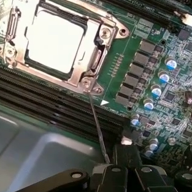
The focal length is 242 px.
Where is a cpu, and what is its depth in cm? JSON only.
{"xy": [57, 38], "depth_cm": 19.2}
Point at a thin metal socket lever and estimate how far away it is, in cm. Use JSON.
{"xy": [100, 132], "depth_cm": 22.6}
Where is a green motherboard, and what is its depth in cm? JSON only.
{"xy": [169, 35], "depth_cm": 18.7}
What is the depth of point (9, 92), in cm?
22.7
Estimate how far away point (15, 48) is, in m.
0.204
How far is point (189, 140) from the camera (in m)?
0.228
